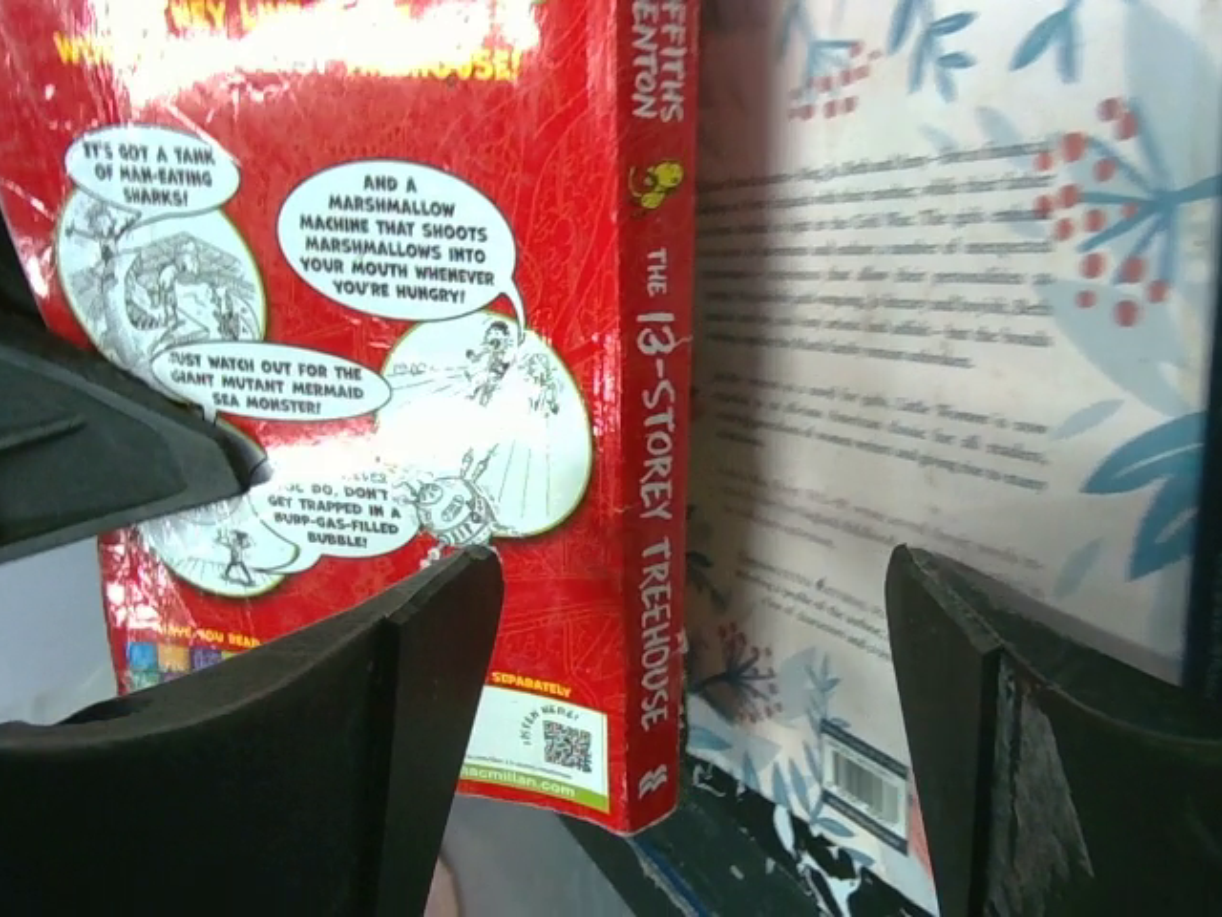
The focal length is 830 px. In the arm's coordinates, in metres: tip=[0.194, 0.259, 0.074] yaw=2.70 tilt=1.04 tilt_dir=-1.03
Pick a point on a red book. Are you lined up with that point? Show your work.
Red book: pixel (350, 199)
Going straight down, the gripper lands at: (834, 515)
Error right in the picture: about -0.052 m
Error up in the picture: about 0.062 m
Picture right, in the arm's axes = (cos(yaw), sin(yaw)) = (cos(2.70), sin(2.70)) = (-0.904, 0.427)
Picture up, in the arm's axes = (-sin(yaw), cos(yaw)) = (-0.427, -0.904)
Move = error right * picture right + error up * picture up = -0.052 * (-0.904, 0.427) + 0.062 * (-0.427, -0.904) = (0.021, -0.078) m
New position = tip + move = (0.194, 0.259) + (0.021, -0.078) = (0.215, 0.181) m
Distance to move = sqrt(0.021^2 + (-0.078)^2) = 0.081 m
Lined up (within 0.02 m)? 0.081 >= 0.02, so no
